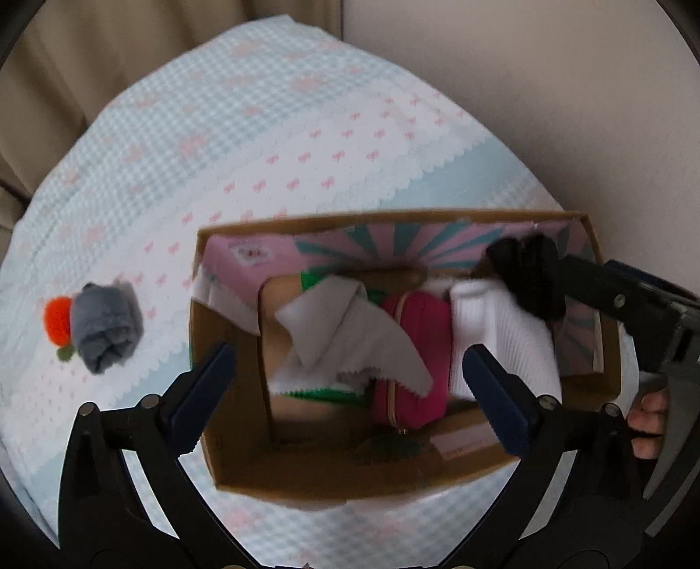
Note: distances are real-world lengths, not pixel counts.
**Question:** What is the distance between the spot at pixel (396, 278) and the spot at pixel (492, 325), measured point to point? A rough figure will do.
**Answer:** 9 cm

**Question:** Range to the magenta pouch? A rough figure will do.
**Answer:** 17 cm

**Question:** Give a pixel on the white waffle cloth, and its distance along the optical axis in centimeters.
**Answer:** (499, 333), 16 cm

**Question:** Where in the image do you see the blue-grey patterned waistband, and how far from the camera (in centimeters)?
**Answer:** I can't tell, because I don't see any blue-grey patterned waistband.

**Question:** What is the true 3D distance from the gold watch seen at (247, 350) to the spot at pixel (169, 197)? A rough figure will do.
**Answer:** This image doesn't seem to have a gold watch in it.

**Question:** Camera-to-grey cloth seen at (350, 333) range? A rough figure will do.
**Answer:** 18 cm

